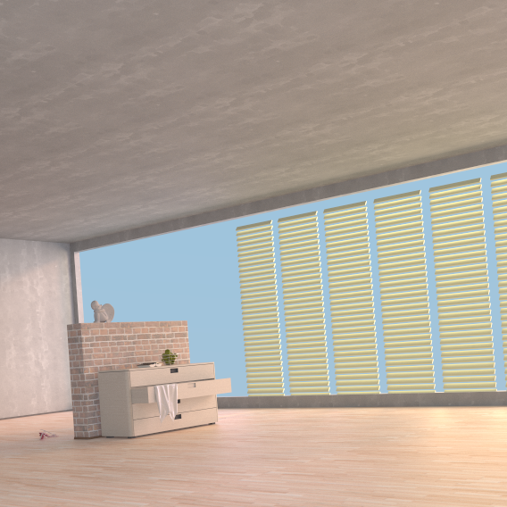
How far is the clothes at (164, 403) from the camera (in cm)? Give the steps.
Edges: (167, 383), (171, 419)
Actual size ≈ 31.8 cm
Apparent size = √((171 − 167)² + (419 − 383)²) = 36 px
Focal length ≈ 790 px
Distance = focal length × actual size / apparent size = 790 × 31.8 / 36 = 697.8 cm
